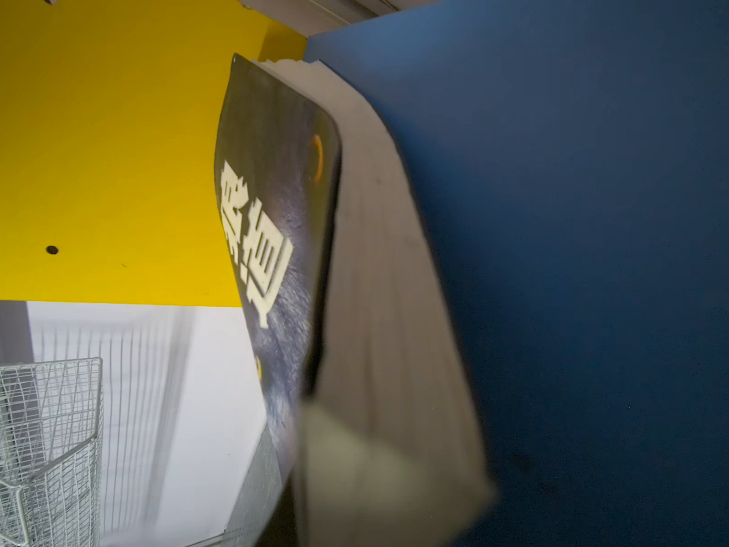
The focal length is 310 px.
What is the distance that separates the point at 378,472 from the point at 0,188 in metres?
0.238

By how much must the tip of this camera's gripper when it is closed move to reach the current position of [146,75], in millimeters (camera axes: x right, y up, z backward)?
(-118, 153, -69)

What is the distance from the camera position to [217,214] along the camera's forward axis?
0.716ft

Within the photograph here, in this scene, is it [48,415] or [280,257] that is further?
[48,415]

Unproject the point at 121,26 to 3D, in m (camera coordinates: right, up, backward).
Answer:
(-0.129, 0.123, -0.151)

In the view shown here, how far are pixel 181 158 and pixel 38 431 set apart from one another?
0.507 m

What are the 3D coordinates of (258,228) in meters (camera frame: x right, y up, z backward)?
(-0.043, 0.017, -0.121)

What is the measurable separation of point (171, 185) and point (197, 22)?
0.299 ft

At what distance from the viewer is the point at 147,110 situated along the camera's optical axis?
0.562ft

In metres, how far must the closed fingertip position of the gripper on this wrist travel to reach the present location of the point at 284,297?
0.045

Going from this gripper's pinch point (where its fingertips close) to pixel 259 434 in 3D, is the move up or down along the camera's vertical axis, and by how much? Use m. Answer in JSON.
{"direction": "down", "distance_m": 0.281}

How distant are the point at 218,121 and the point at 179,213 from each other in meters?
0.065

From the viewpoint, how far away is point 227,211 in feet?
0.499

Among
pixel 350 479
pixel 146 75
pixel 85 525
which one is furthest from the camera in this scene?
pixel 85 525

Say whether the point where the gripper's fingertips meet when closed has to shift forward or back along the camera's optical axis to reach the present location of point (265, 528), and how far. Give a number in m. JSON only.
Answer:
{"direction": "back", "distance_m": 0.035}

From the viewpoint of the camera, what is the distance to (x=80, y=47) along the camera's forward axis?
0.482ft

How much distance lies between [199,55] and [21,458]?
58.9 cm

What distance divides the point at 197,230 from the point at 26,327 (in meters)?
0.343

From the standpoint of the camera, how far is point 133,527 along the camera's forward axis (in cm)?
67.9

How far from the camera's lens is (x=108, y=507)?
608mm

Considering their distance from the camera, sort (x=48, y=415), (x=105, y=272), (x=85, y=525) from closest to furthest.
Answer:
(x=105, y=272) < (x=85, y=525) < (x=48, y=415)

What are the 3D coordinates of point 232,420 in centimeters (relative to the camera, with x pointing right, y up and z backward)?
(-26.8, -27.6, -61.2)

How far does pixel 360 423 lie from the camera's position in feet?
0.234

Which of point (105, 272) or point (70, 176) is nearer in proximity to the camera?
point (70, 176)

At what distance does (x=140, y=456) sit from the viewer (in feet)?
1.876

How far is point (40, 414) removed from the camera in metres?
0.411

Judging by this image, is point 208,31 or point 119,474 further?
point 119,474
